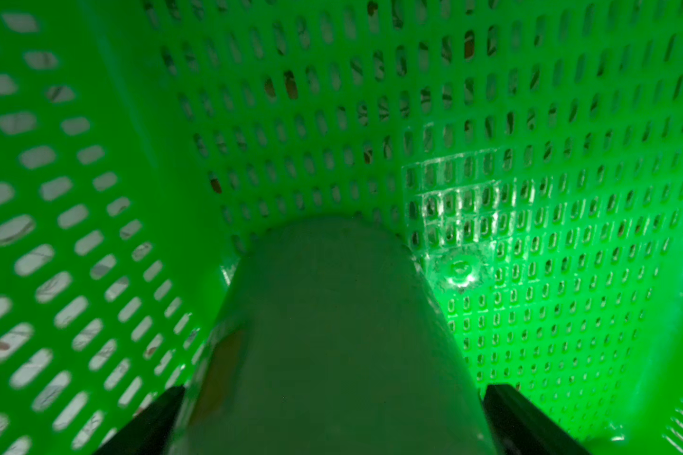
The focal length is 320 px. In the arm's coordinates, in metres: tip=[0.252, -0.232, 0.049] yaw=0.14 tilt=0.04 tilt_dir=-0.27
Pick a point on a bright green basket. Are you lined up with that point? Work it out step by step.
Bright green basket: at (562, 106)
Where the gripper would land: (346, 293)
Gap right in the picture ≈ 0.072 m
Gap up in the picture ≈ 0.072 m
Picture right, in the arm's axes = (cos(yaw), sin(yaw)) = (cos(0.14), sin(0.14)) = (0.990, 0.140)
Picture up, in the arm's axes = (-sin(yaw), cos(yaw)) = (-0.140, 0.990)
Move = gap right × picture right + gap up × picture up = 0.072 × (0.990, 0.140) + 0.072 × (-0.140, 0.990) = (0.061, 0.081) m
Target = tip + move = (0.252, -0.232) + (0.061, 0.081) = (0.313, -0.151) m
Distance to move = √(0.061² + 0.081²) = 0.101 m
Lined up (within 0.02 m)? 0.101 ≥ 0.02, so no
